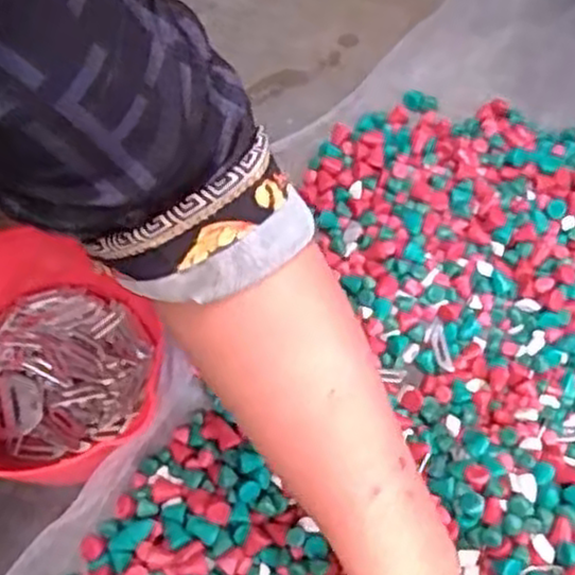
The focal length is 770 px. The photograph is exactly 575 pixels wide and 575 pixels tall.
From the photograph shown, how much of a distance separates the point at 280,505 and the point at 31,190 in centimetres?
25.6

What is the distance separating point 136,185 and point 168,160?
1.5 centimetres

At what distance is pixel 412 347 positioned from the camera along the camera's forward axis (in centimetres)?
52.2

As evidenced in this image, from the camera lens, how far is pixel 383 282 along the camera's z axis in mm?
539

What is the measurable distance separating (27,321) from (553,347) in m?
0.351

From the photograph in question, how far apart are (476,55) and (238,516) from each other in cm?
40.3

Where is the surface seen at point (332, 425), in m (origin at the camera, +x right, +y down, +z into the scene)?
(0.018, 0.057, 0.312)

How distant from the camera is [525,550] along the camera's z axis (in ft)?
1.390

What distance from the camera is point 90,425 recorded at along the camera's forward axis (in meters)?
0.494

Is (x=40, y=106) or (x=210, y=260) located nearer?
(x=40, y=106)

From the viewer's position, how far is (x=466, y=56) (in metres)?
0.624

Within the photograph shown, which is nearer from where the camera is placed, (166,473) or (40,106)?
(40,106)

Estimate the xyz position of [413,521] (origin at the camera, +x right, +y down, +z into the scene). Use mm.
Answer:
(53, 98, 315)

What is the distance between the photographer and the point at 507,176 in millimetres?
570

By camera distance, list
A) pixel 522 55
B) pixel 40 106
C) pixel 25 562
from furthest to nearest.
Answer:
1. pixel 522 55
2. pixel 25 562
3. pixel 40 106

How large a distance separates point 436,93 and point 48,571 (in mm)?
441

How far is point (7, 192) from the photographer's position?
0.294m

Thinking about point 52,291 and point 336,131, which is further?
point 336,131

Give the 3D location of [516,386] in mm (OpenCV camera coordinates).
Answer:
(149, 64, 493)

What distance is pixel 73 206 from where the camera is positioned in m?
0.295

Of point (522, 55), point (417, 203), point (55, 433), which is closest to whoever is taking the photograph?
point (55, 433)

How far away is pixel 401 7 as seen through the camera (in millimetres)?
644

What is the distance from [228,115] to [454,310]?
0.894 feet
